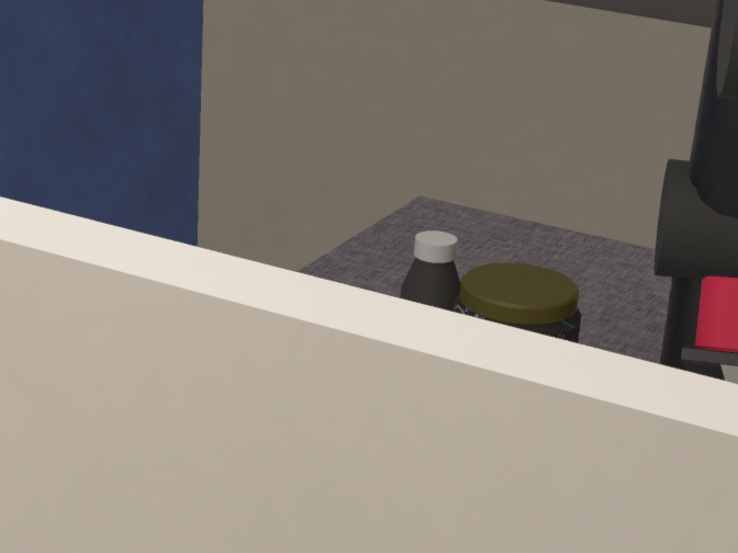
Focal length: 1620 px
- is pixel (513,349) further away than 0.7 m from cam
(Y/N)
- N
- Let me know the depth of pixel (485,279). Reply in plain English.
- About 1.121 m.
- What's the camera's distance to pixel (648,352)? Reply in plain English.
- 1.311 m.
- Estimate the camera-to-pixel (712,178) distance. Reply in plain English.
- The depth is 1.061 m.
